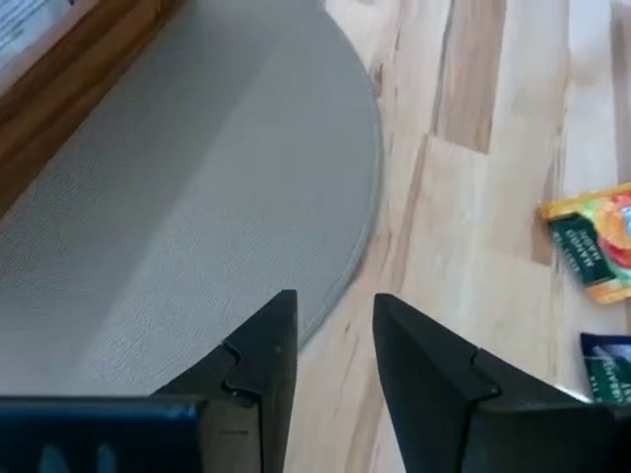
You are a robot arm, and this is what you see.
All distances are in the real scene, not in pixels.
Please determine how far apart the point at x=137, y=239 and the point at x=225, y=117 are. The distance separating the point at x=137, y=239 and the point at x=225, y=117 is roughly 8.9cm.
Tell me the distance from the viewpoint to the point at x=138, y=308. The camera's distance to the point at x=138, y=308 comes out to 19.3cm.
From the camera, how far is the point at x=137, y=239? Seen from the camera, the point at x=137, y=239 lies at a depth of 20.8cm.
